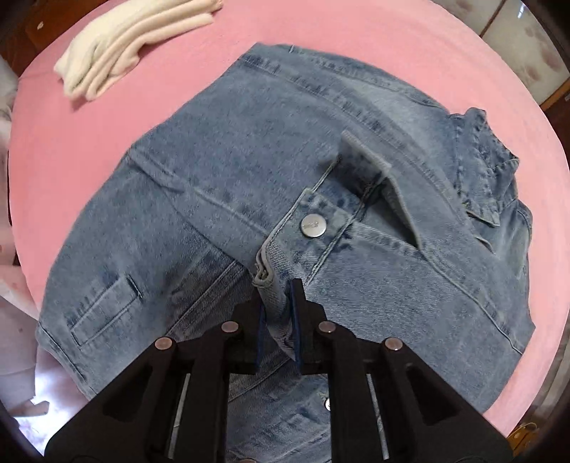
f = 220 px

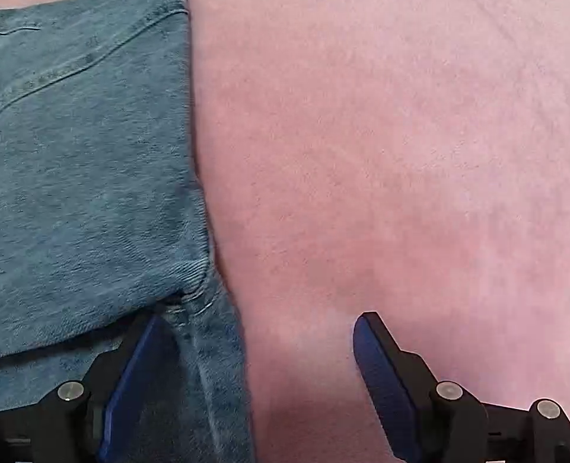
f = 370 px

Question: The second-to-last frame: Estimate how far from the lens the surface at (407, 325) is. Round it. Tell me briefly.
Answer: Its depth is about 14 cm.

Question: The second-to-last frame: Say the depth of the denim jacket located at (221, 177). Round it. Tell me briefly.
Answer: The denim jacket located at (221, 177) sits about 16 cm away.

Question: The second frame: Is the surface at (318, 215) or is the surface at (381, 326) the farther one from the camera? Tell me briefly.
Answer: The surface at (318, 215) lies farther out.

